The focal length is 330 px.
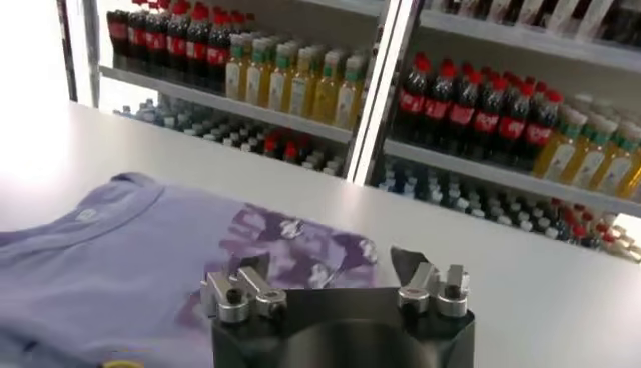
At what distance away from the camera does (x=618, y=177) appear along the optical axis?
893 mm

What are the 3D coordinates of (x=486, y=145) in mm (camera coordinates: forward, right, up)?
(954, 466, 123)

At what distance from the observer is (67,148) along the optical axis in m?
0.419

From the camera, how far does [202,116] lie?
129.8 cm

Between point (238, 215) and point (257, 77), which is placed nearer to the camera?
point (238, 215)

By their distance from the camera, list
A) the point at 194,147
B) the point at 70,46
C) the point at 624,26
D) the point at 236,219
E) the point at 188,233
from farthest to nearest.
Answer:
1. the point at 70,46
2. the point at 624,26
3. the point at 194,147
4. the point at 236,219
5. the point at 188,233

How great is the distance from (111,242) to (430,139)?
2.910ft

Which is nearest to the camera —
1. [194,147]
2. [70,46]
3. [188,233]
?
[188,233]

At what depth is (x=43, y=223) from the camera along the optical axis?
0.293m

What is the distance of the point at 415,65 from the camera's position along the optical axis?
923 mm

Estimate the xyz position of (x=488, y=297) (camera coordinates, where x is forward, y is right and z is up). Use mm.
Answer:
(322, 160, -107)

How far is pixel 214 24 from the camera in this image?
1.000m

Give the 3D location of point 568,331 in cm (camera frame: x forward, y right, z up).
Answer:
(30.2, 22.4, -13.2)

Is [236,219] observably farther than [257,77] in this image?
No

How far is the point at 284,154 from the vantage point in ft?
3.585

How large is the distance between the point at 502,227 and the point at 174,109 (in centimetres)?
120.5

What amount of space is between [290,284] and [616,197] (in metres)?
1.048

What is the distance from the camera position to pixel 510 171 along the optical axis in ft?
3.073

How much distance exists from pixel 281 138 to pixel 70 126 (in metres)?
0.741

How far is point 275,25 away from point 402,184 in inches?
30.29

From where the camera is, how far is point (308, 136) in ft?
4.025

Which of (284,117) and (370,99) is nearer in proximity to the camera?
(370,99)

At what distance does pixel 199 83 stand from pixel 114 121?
2.000ft
